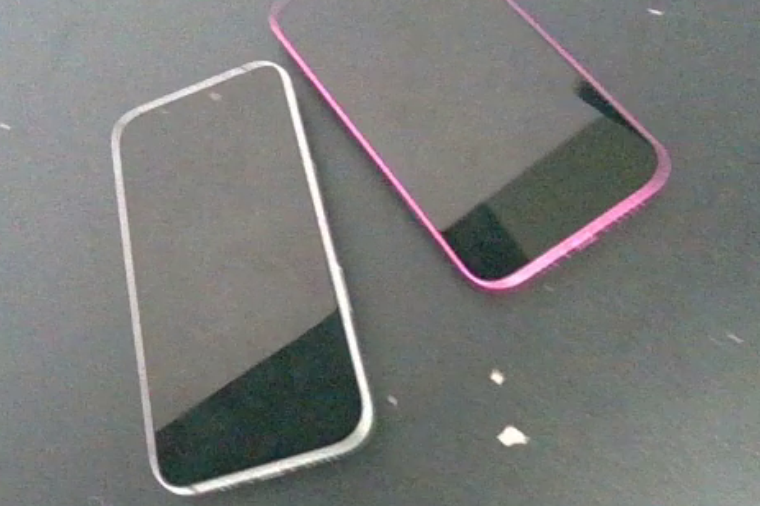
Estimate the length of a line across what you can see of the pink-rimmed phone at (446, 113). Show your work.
Physical span ≈ 7.2 cm
Edges: (380, 166), (547, 33)
Span in the image = √((547 - 380)² + (166 - 33)²) = 213 px
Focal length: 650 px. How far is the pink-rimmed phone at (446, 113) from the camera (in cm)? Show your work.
Distance from the camera = focal length × physical span / span in the image = 650 × 7.2 / 213 = 22.0 cm
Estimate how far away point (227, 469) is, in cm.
19.5
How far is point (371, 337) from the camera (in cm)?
20.3
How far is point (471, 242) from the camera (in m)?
0.199
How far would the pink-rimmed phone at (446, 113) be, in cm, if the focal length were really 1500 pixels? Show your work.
Distance from the camera = focal length × physical span / span in the image = 1500 × 7.2 / 213 = 50.7 cm
